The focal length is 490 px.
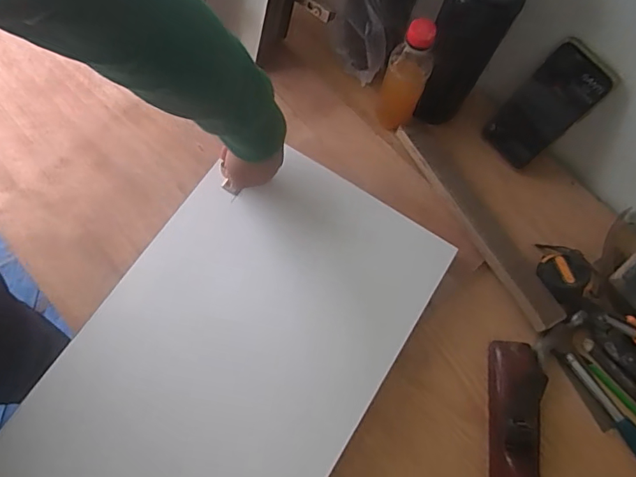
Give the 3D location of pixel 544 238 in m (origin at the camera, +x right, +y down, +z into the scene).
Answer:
(0.293, 0.000, 0.648)

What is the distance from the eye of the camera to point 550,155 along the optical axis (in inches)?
27.12

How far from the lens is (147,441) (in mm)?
532

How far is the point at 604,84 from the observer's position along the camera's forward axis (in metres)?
0.557

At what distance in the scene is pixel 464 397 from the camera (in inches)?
23.12

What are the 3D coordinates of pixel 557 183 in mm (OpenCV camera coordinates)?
(327, -75, 685)

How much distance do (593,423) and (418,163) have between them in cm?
37.9

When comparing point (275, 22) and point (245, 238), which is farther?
point (275, 22)

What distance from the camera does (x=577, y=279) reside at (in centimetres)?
59.3

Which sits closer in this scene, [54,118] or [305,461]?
[305,461]

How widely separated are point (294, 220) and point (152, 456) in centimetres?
30.7

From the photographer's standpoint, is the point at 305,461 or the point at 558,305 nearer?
the point at 305,461

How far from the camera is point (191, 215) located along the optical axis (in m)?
0.609

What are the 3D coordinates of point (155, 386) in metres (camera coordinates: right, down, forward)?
(-0.184, 0.167, 0.552)

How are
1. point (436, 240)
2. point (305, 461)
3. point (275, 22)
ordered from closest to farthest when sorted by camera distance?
point (305, 461) < point (436, 240) < point (275, 22)

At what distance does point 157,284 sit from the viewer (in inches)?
23.07

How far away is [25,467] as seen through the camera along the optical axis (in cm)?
50.0

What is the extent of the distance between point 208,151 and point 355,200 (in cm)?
21.3

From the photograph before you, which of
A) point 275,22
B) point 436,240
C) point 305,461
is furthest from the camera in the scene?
point 275,22

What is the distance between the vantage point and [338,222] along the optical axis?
59.4 cm

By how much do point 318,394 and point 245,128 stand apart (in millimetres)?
306

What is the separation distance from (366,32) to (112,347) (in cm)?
48.4

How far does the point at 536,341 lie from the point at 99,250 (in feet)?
1.785
